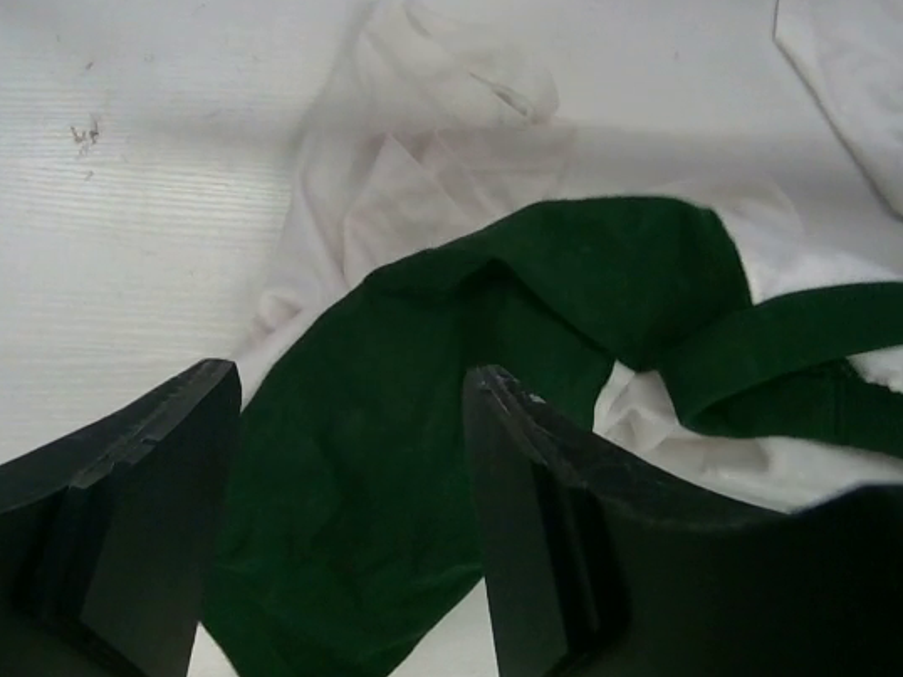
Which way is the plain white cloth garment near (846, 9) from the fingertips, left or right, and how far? 300 mm to the right.
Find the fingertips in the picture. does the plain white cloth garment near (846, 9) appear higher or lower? Higher.
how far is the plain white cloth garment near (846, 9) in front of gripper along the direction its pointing 318 mm.
